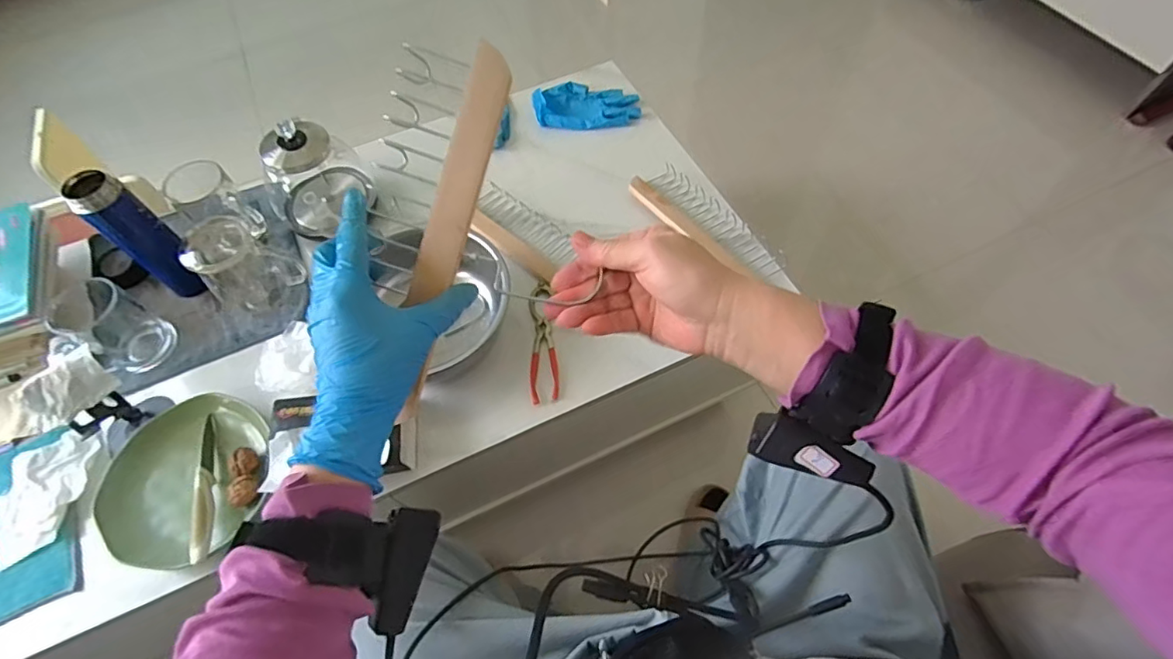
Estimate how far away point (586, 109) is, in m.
0.929
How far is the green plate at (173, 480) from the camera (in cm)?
67.0
